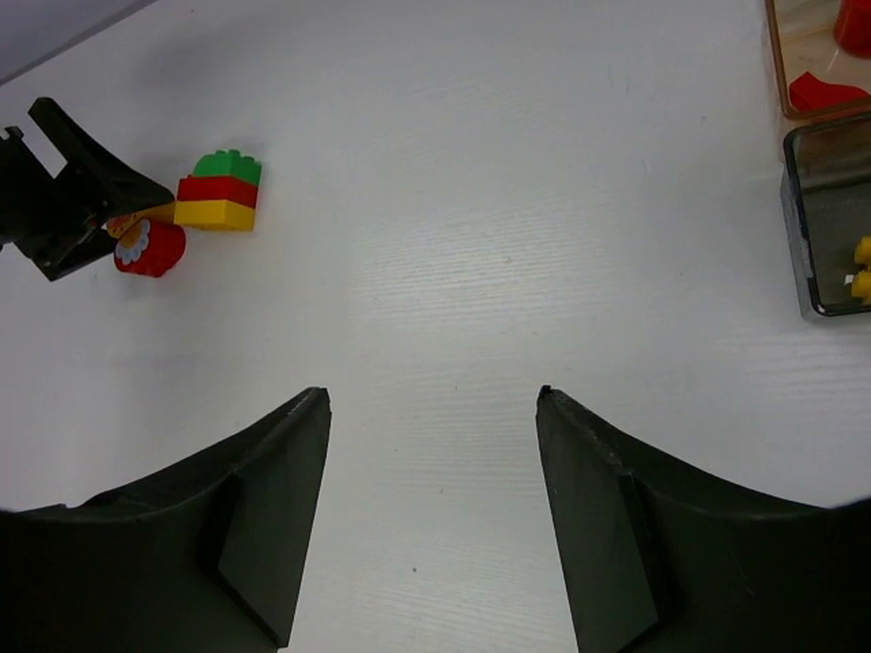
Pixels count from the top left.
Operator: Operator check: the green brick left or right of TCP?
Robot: Left
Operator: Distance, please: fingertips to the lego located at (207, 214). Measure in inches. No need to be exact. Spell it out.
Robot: Fourteen inches
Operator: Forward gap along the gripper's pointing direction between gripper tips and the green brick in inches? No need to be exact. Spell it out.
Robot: Twelve inches
